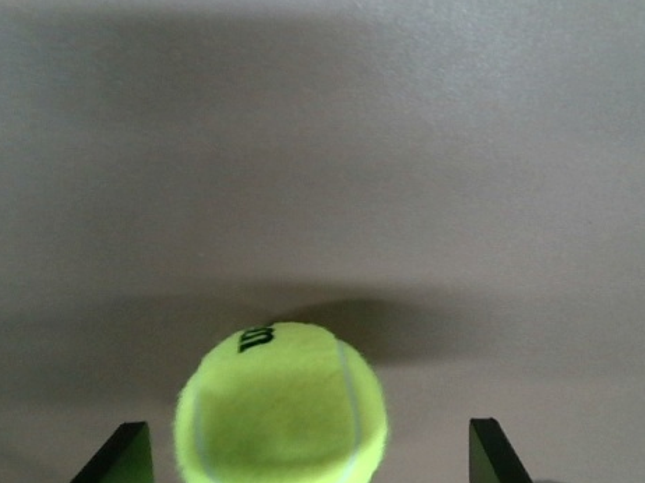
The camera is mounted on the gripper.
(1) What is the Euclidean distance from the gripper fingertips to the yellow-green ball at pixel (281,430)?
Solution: ~1.4 cm
